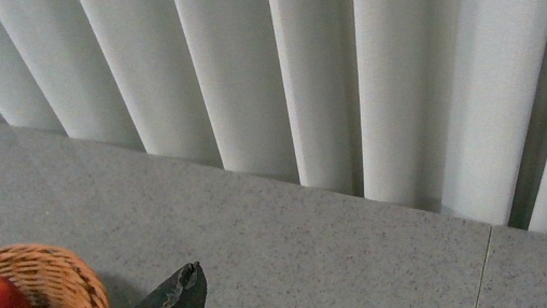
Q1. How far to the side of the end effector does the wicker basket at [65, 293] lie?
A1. Left by 23 cm

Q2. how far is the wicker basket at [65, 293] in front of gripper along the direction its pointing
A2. 18 cm

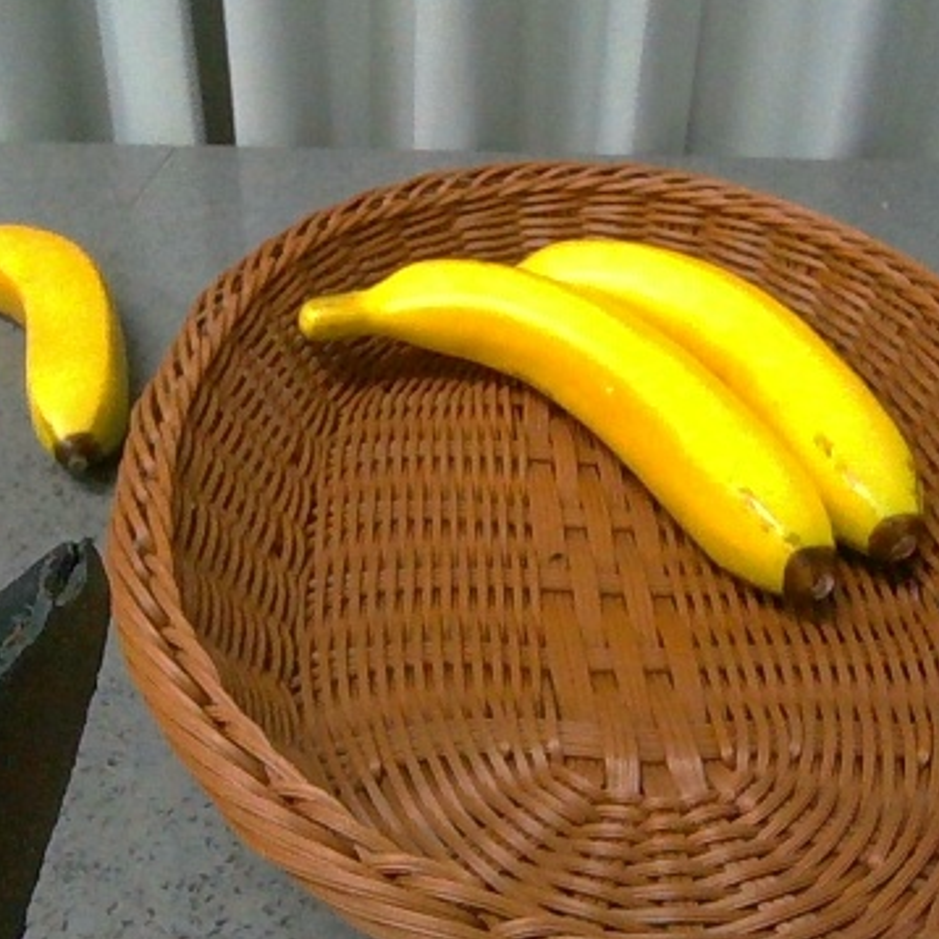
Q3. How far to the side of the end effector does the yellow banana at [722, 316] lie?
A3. Right by 10 cm

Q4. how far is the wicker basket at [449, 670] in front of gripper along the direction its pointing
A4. 12 cm

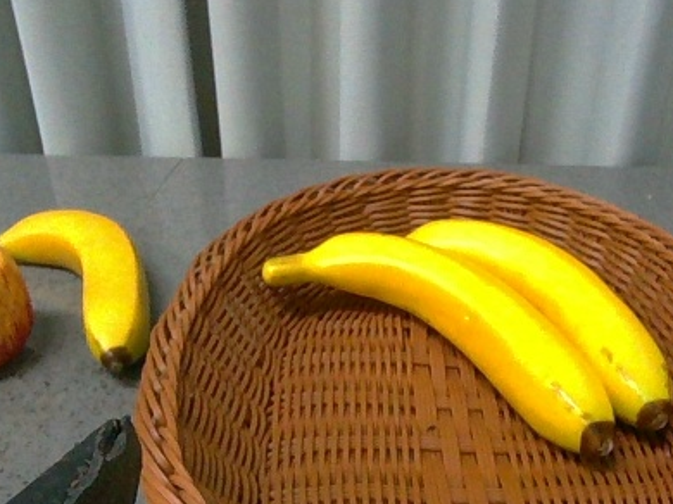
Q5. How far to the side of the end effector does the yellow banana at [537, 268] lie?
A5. Right by 10 cm

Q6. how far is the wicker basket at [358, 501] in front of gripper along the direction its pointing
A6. 12 cm

